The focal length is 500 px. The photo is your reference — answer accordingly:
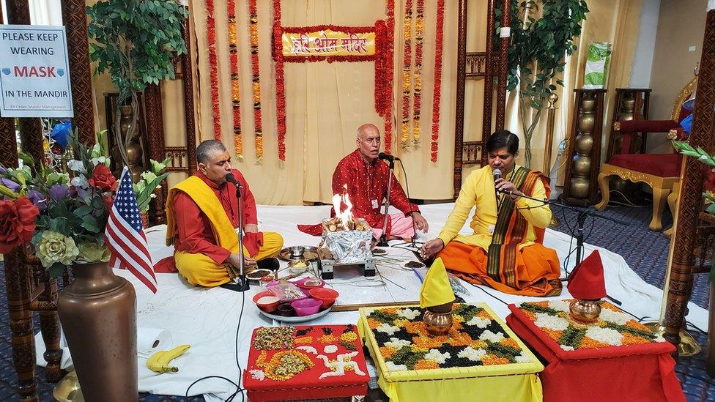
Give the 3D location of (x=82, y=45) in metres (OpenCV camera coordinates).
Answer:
(-1.04, -0.59, 1.91)

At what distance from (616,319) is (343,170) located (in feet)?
8.50

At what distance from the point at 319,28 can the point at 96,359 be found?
14.7 ft

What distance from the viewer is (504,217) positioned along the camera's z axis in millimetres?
3379

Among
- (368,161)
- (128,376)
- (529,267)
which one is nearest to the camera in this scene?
(128,376)

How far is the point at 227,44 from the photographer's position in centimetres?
539

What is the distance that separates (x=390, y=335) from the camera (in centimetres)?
198

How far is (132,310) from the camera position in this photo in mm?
1729

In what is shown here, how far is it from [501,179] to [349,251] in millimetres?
1069

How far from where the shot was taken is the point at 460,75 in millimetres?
5508

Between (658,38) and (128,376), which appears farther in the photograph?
(658,38)

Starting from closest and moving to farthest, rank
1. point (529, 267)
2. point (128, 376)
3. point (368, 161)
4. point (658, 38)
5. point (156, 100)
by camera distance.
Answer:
point (128, 376) < point (529, 267) < point (368, 161) < point (156, 100) < point (658, 38)

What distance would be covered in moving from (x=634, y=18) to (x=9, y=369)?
6.70m

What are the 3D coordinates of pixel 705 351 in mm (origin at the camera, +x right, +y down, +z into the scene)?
(1772, 768, 2566)

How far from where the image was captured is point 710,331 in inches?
93.7

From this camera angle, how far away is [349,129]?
568cm

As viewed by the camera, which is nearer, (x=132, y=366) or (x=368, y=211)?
(x=132, y=366)

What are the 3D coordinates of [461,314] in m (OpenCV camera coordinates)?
(0.45, 0.49, 2.17)

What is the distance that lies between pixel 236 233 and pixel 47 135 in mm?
2201

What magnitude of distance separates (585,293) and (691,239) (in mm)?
806

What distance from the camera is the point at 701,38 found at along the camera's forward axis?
5344mm

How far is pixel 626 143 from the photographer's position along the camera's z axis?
5.76 m

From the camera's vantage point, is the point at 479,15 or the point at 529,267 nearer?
the point at 529,267
